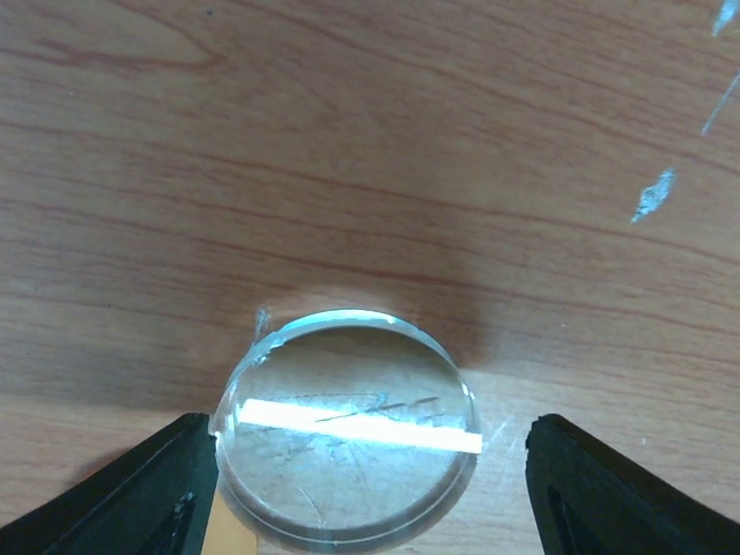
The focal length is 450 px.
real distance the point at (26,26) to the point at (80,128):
0.019 m.
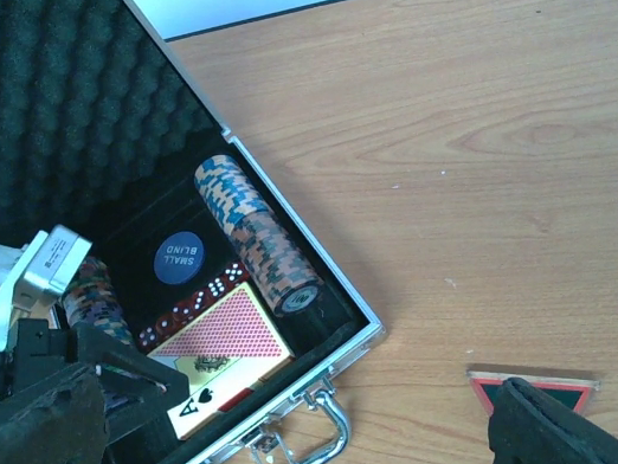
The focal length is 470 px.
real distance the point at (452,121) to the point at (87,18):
0.263 m.
